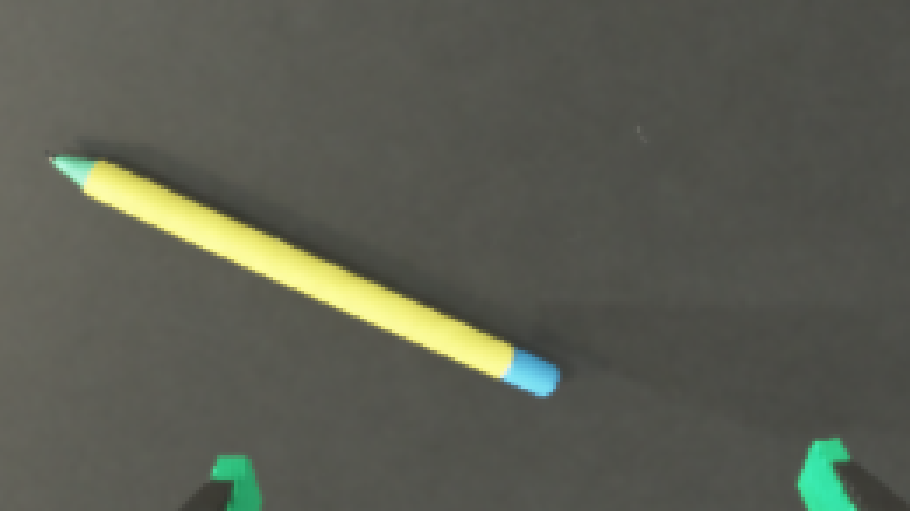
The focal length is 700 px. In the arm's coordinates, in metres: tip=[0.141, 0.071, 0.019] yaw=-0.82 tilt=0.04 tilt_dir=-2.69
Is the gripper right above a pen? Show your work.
Pen: pixel (309, 274)
Where the gripper would land: (519, 274)
Error right in the image ≈ -0.050 m
Error up in the image ≈ 0.005 m
Image right, in the arm's axes = (cos(yaw), sin(yaw)) = (cos(-0.82), sin(-0.82)) = (0.682, -0.731)
Image up, in the arm's axes = (-sin(yaw), cos(yaw)) = (0.731, 0.682)
Move = error right × image right + error up × image up = -0.050 × (0.682, -0.731) + 0.005 × (0.731, 0.682) = (-0.030, 0.040) m
Target = tip + move = (0.141, 0.071) + (-0.030, 0.040) = (0.111, 0.111) m
Distance to move = √((-0.030)² + 0.040²) = 0.050 m
Lined up (within 0.02 m)? 0.050 ≥ 0.02, so no
